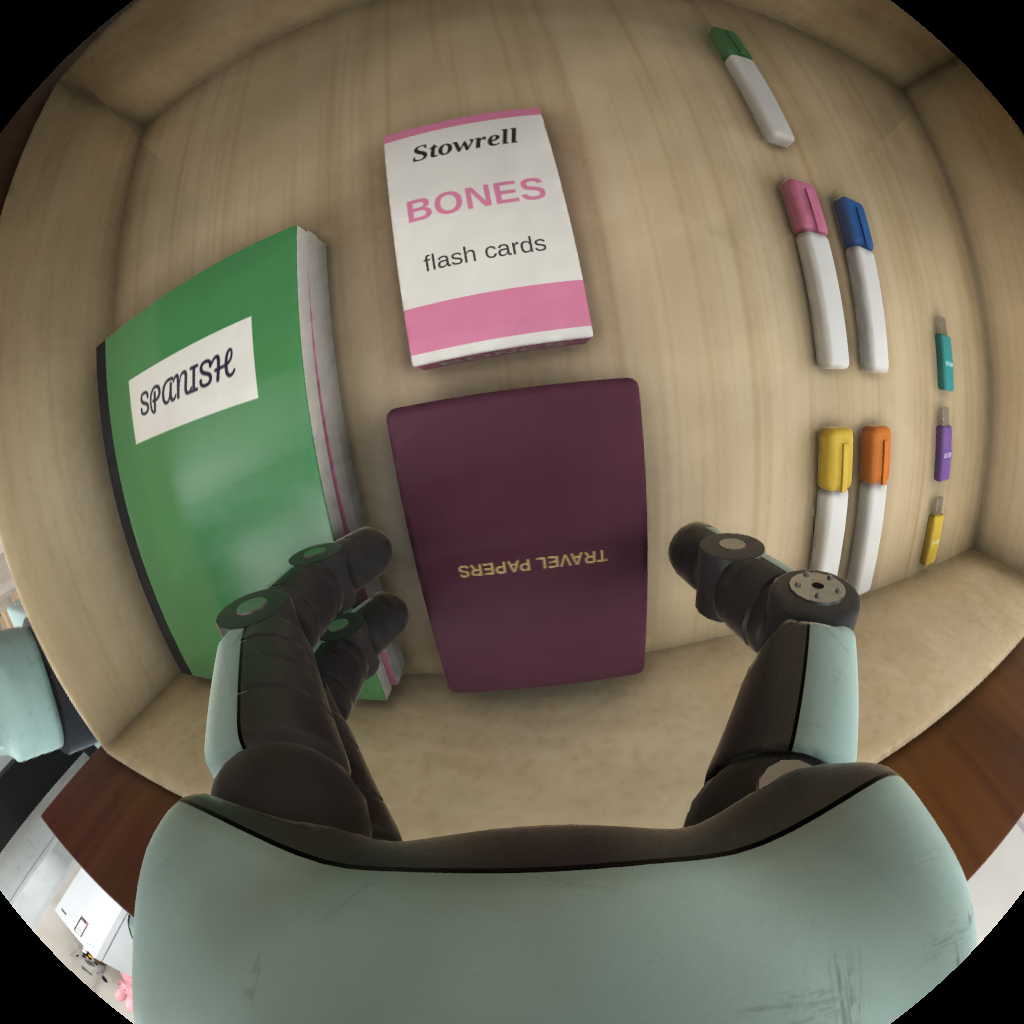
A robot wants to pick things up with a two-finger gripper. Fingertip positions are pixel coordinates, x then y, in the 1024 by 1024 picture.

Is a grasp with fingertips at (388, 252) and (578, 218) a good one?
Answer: Yes

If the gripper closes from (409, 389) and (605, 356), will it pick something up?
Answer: No

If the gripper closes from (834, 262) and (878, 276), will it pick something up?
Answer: Yes

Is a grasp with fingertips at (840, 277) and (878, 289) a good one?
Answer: Yes

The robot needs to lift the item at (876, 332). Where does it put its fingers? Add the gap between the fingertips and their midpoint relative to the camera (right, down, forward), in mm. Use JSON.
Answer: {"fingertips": [[832, 272], [885, 298]], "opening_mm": 55, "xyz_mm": [213, -138, 135]}

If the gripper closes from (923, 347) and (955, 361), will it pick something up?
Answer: Yes

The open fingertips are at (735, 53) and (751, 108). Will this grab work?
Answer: No

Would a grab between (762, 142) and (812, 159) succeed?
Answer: No

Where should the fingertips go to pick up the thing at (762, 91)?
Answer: [[698, 65], [783, 94]]

